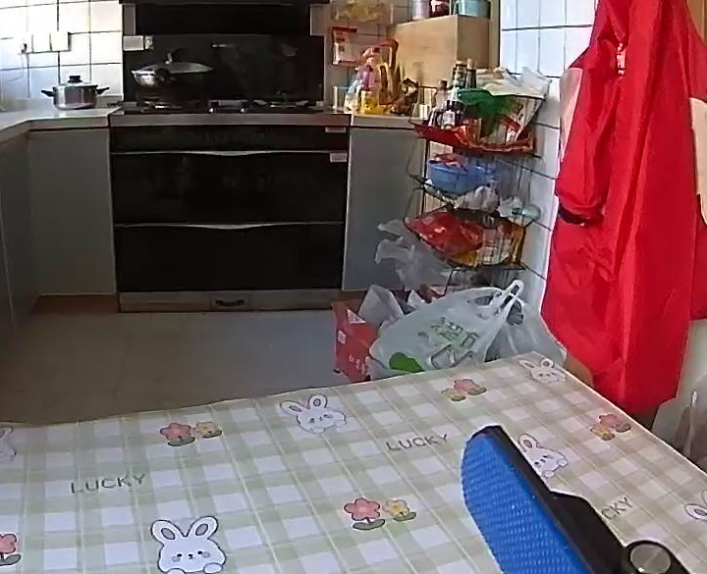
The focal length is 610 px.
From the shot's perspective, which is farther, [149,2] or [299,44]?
[299,44]

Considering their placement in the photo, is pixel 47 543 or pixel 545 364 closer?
pixel 47 543

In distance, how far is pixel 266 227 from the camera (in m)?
2.353

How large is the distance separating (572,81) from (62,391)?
1.659 meters

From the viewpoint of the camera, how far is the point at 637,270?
1.026m

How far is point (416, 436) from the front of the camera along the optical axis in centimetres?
83.9

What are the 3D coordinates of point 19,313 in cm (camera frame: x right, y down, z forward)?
(-116.9, 10.4, 189.9)

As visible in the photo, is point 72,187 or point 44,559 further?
point 72,187

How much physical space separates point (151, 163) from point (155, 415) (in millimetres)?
1548

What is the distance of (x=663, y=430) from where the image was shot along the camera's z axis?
123.7cm

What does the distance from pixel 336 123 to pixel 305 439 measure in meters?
1.673

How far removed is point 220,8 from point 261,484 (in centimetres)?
227.4

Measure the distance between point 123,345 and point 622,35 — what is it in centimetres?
183.9

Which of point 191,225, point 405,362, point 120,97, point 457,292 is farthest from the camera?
point 120,97

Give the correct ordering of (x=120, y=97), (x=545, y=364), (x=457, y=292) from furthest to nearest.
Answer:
(x=120, y=97)
(x=457, y=292)
(x=545, y=364)

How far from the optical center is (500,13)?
1.950 meters

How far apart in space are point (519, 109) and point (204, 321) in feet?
4.597

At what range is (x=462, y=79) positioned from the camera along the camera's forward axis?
1.823 metres

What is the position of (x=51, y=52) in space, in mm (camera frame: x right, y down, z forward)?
(-1339, -1084, 2359)

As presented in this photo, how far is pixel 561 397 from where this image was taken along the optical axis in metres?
0.961

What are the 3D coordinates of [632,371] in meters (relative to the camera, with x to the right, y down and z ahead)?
(0.537, 0.159, 1.055)

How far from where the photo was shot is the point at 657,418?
123.2cm

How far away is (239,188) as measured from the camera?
7.442ft
